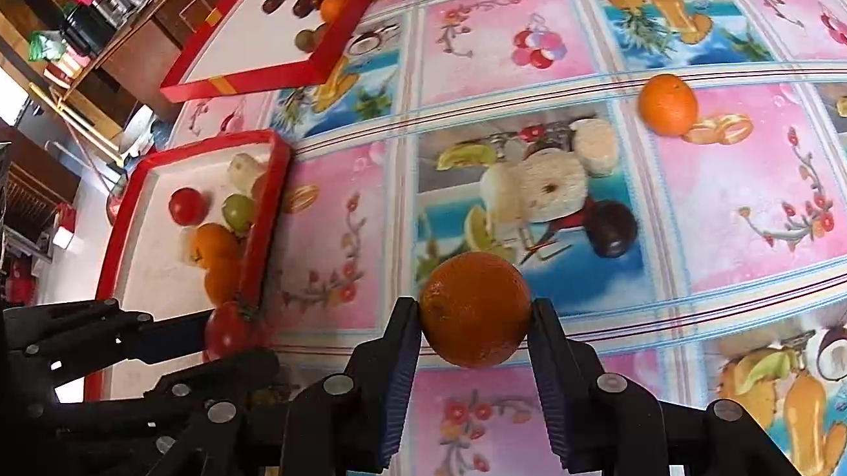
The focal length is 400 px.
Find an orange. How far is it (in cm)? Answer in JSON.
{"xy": [477, 303], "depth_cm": 10.8}
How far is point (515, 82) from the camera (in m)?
0.260
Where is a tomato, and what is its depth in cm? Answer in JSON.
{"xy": [189, 206], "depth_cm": 25.9}
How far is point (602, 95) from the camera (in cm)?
23.8
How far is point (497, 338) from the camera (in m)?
0.108
